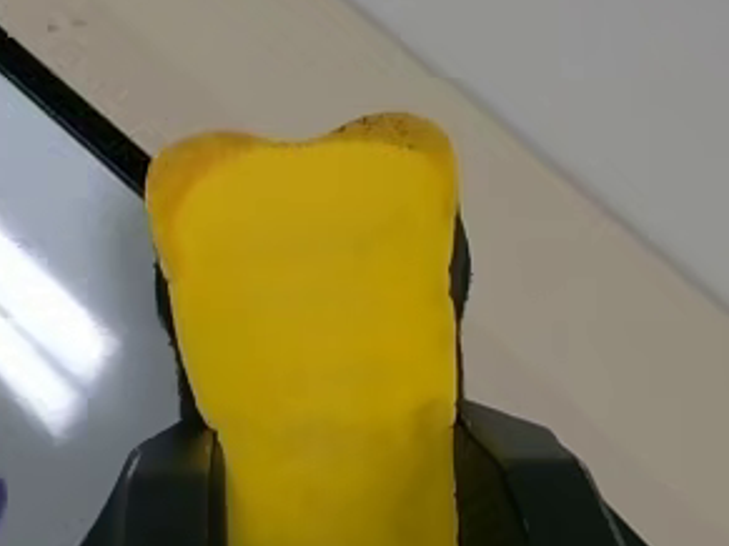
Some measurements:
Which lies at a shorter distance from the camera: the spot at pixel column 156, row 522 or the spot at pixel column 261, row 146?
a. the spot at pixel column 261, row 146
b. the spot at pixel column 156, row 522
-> b
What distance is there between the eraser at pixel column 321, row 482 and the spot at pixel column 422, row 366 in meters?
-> 0.016 m
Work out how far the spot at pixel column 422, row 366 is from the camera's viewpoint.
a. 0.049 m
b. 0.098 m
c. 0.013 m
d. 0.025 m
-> b
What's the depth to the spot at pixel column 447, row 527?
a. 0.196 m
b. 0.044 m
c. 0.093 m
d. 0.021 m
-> c
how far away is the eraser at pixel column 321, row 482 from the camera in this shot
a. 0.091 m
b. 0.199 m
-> a
